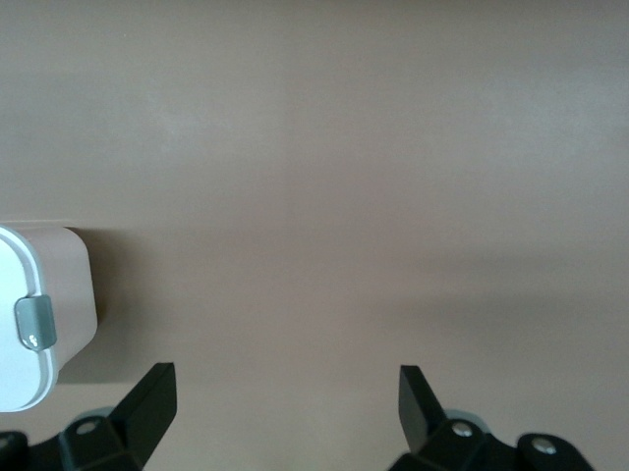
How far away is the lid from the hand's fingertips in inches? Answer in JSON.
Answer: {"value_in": 16.9}
